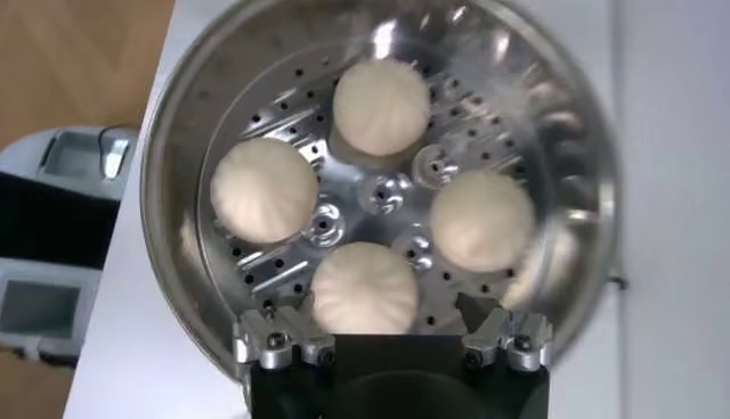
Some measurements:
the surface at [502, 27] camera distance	0.27 meters.
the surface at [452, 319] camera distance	0.28 meters.
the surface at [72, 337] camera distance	0.87 meters.
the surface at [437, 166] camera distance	0.30 meters.
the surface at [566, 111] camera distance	0.26 meters.
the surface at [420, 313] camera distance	0.28 meters.
